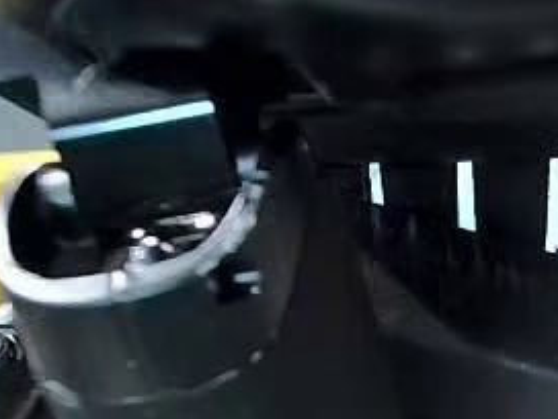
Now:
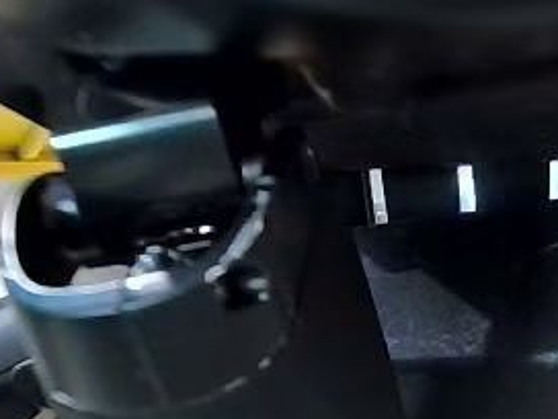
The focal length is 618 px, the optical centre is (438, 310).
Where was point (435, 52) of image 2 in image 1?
on the gripper
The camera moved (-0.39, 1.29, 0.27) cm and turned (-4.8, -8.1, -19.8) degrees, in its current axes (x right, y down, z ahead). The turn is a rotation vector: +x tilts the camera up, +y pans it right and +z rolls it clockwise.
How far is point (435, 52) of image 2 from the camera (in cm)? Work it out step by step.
Same point in image 1: it moves with the camera, so can't triangulate
Estimated depth ~ 5.4 cm
